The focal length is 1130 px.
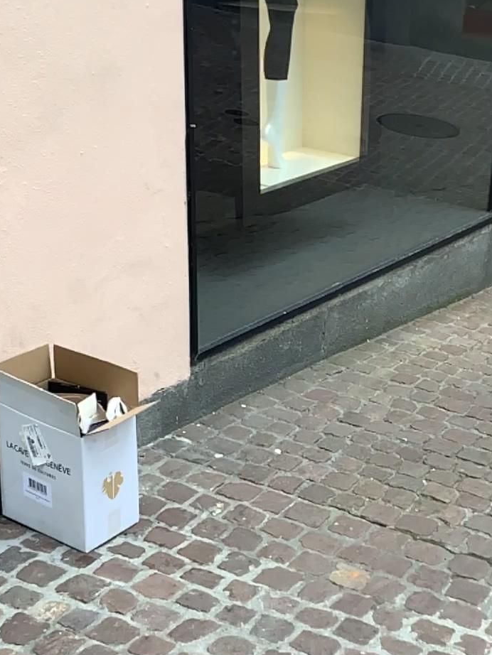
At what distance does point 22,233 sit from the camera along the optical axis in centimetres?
289

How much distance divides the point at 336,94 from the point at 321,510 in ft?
6.37

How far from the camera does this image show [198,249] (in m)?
4.63

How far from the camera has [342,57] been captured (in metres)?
4.46

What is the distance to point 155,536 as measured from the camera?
2990 mm

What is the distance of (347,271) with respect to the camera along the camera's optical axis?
175 inches

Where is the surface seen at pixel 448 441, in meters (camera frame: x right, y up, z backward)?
(0.66, -0.37, -3.63)

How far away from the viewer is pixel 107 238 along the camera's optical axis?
315 cm

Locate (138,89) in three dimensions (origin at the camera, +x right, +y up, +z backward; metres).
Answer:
(-0.28, 0.62, -3.08)

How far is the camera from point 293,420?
3.68 metres

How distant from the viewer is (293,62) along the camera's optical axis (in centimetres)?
431

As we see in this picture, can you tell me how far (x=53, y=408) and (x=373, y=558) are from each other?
910 mm

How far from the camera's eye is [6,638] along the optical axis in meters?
2.56

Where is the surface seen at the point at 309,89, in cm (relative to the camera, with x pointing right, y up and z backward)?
(25, 90, -439)
